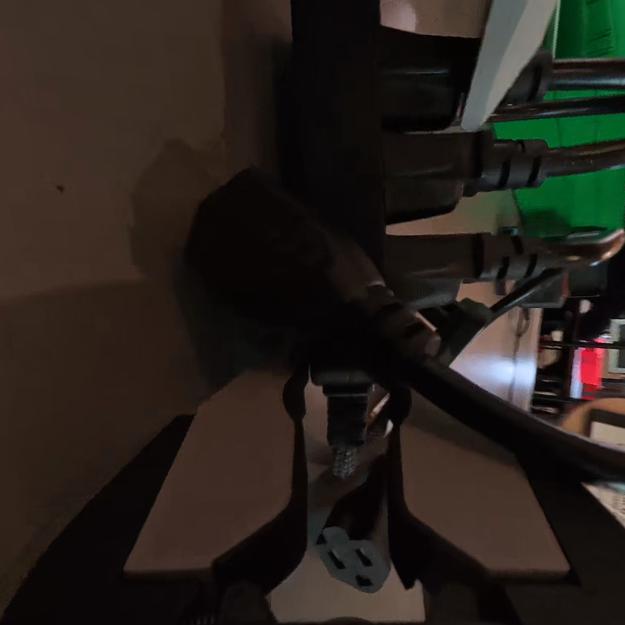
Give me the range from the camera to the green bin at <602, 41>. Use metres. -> 0.48
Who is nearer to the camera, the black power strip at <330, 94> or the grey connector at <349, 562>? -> black power strip
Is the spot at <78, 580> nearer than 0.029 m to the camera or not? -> no
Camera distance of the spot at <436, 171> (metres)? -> 0.13
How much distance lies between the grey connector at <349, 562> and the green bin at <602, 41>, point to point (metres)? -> 0.60
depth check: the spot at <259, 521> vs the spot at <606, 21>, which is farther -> spot at <606, 21>
